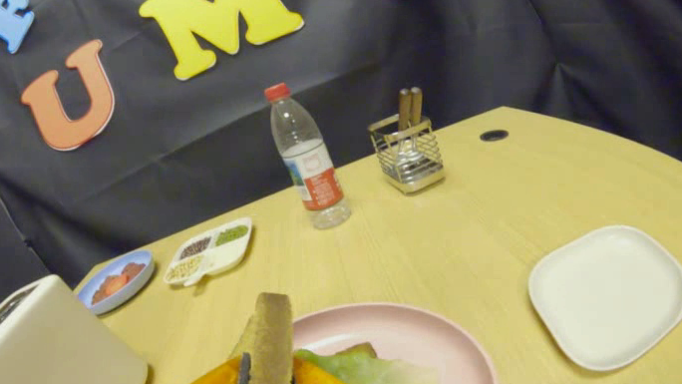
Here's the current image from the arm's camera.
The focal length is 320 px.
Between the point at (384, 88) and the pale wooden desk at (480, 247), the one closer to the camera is the pale wooden desk at (480, 247).
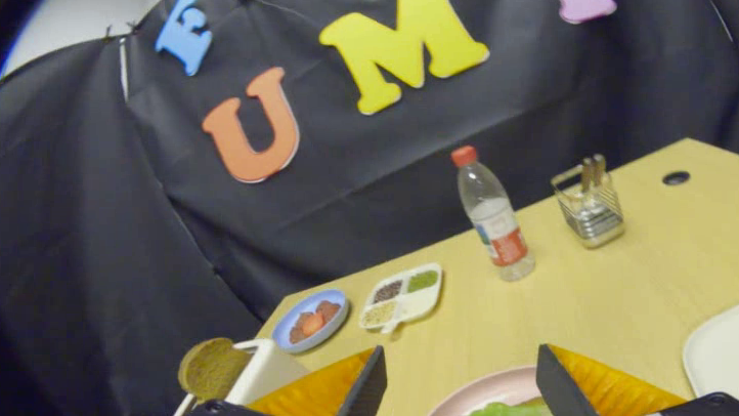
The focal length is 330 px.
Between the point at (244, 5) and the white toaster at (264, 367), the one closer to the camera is the white toaster at (264, 367).
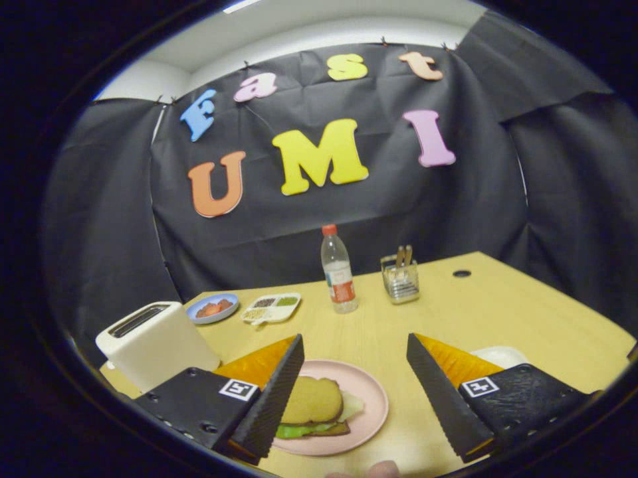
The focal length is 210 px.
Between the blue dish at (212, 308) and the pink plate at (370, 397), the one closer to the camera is the pink plate.
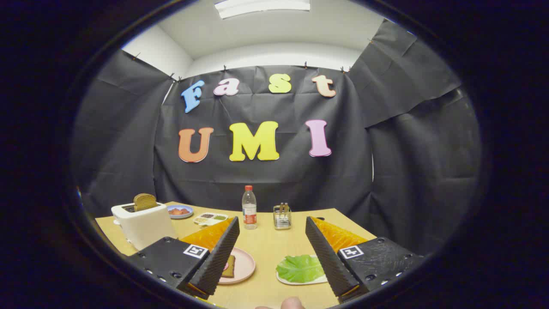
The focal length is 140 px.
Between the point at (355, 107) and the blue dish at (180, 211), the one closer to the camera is the blue dish at (180, 211).
